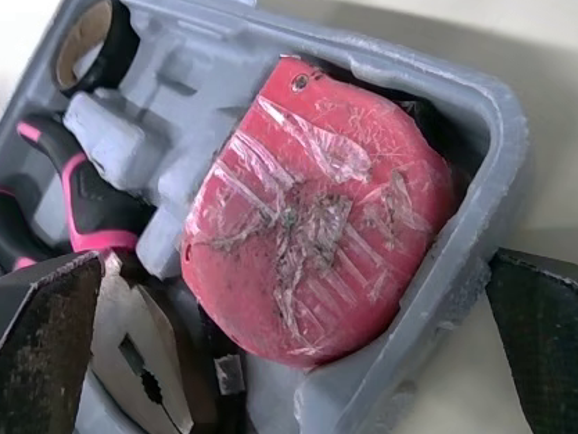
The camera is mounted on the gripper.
Query: What distance separates the spot at x=139, y=225 from the camera?
(A) 149 mm (B) 313 mm
Result: A
Query: Say the depth of the spot at x=462, y=68.
(A) 95 mm (B) 48 mm
Result: A
Query: Where along the depth axis is the spot at x=137, y=21, counting from the camera?
(A) 307 mm (B) 182 mm (C) 64 mm (D) 108 mm
Result: B
Query: How far is the spot at x=351, y=376 from where the picture was taken?
(A) 93 mm (B) 179 mm
Result: A
Query: Find the depth of the spot at x=142, y=241.
(A) 143 mm (B) 594 mm (C) 229 mm (D) 369 mm
Result: A
